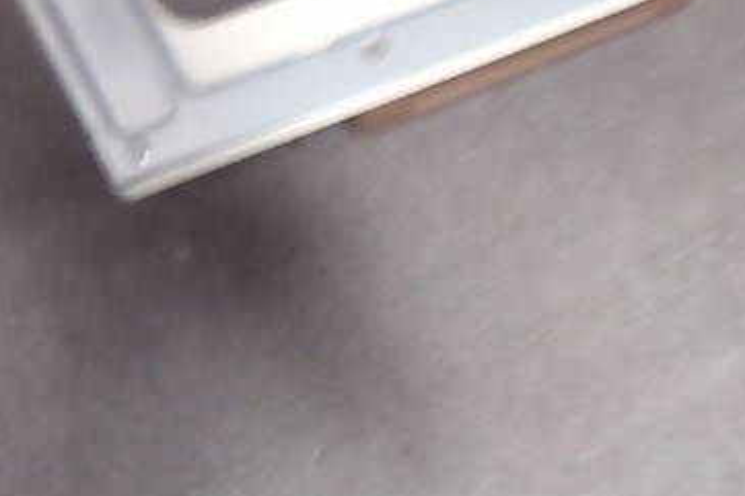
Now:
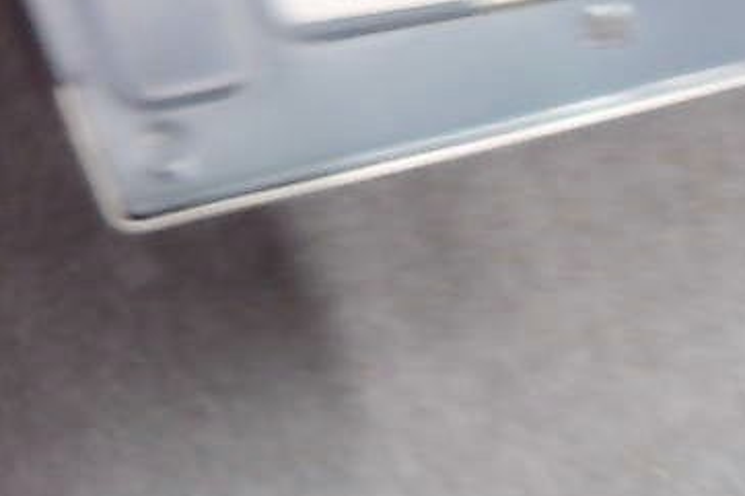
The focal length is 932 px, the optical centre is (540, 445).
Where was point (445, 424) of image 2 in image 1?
[383, 319]
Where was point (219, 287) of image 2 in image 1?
[232, 257]
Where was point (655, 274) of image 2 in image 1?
[525, 208]
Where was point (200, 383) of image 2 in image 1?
[227, 310]
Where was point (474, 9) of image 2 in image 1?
[299, 58]
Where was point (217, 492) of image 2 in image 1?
[242, 370]
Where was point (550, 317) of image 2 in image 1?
[448, 246]
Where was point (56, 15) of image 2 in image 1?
[87, 107]
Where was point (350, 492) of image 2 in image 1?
[324, 365]
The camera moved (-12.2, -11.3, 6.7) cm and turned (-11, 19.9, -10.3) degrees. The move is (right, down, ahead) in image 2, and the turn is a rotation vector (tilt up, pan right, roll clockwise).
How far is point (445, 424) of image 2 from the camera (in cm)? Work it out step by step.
In image 1: (383, 319)
Lens distortion: small
With the camera's turn undone = (383, 319) rotated by (11, -19.9, 10.3) degrees = (45, 34)
Disparity in x = 45 − 445 = -400 px
Pixels from centre = 45 − 540 = -495 px
Depth = (focal length × move right − pixels from centre × move ahead) / disparity = (932 × (-12.2) − (-495) × 6.7) / (-400) = (-11370.4 − (-3316.5)) / (-400) = -8053.9 / (-400) = 20.1 cm
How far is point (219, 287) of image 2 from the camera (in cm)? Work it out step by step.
In image 1: (232, 257)
Lens distortion: small
With the camera's turn undone = (232, 257) rotated by (11, -19.9, 10.3) degrees = (-162, -107)
Disparity in y = -107 − 287 = -394 px
Pixels from centre = -107 − 445 = -552 px
Depth = (focal length × move down − pixels from centre × move ahead) / disparity = (932 × (-11.3) − (-552) × 6.7) / (-394) = (-10531.6 − (-3698.4)) / (-394) = -6833.2 / (-394) = 17.3 cm
